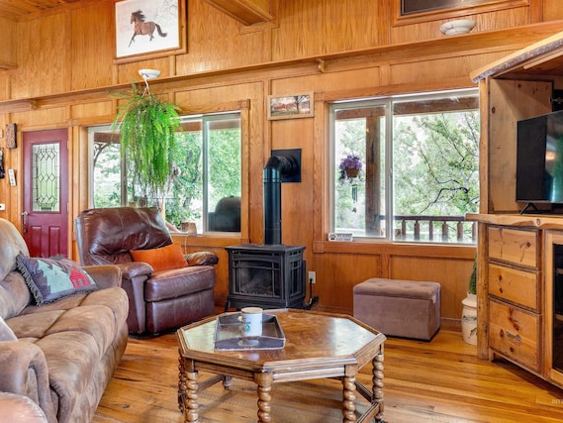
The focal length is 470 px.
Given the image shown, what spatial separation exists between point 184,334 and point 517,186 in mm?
2379

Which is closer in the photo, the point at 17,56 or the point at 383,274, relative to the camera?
the point at 383,274

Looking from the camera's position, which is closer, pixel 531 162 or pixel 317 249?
pixel 531 162

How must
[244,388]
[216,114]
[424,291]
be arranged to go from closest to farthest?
[244,388]
[424,291]
[216,114]

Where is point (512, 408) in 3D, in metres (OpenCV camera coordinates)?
(1.19, 1.01, 2.39)

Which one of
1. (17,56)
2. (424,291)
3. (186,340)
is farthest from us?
(17,56)

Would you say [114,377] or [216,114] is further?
[216,114]

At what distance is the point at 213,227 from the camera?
515 centimetres

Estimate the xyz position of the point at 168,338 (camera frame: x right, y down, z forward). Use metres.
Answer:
(-0.89, 1.00, 3.67)

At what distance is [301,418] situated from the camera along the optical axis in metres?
2.30

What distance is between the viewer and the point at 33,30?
626 centimetres

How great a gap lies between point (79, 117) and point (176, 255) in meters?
2.81

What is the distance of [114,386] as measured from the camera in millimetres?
2697

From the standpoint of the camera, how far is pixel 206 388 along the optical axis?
2.56 m

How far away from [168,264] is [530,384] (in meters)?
2.87

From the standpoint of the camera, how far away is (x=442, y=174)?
412 centimetres

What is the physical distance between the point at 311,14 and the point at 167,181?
2.37 m

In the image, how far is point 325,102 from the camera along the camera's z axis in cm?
444

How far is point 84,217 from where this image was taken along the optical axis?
4.01 m

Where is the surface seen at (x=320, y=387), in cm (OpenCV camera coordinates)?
(22, 101, 268)

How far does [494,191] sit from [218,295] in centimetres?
292

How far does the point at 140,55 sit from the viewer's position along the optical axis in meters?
5.42

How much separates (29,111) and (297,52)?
3.99 m
